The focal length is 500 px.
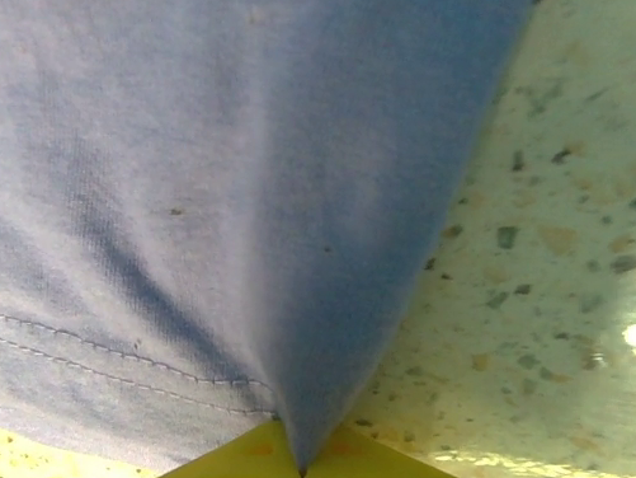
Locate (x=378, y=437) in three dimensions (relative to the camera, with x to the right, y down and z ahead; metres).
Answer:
(0.011, 0.036, 0.089)

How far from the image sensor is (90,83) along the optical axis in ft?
0.25

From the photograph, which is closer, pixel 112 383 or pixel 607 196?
pixel 607 196

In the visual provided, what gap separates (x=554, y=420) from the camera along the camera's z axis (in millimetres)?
78

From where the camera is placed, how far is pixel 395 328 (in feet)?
0.26

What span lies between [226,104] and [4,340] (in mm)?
75

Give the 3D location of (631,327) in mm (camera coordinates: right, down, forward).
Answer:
(43, 12, 69)

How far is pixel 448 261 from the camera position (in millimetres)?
72

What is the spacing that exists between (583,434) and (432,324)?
0.03 meters

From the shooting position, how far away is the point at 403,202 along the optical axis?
0.07 m

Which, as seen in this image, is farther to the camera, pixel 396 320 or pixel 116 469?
pixel 116 469

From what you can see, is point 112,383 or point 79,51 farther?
point 112,383

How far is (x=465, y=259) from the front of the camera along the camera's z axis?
2.82 inches

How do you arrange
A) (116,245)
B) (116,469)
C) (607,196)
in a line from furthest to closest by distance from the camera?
(116,469) → (116,245) → (607,196)

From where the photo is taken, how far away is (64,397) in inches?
4.06

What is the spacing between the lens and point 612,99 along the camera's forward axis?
0.06m

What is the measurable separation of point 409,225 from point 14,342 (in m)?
0.09

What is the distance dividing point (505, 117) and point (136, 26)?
0.168ft

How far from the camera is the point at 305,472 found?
0.230ft

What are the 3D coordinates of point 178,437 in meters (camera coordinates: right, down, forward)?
(-0.029, 0.042, 0.101)

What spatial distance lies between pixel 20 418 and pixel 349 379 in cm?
8.4

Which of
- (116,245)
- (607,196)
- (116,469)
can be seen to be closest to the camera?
(607,196)

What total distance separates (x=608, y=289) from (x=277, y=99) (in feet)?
0.17
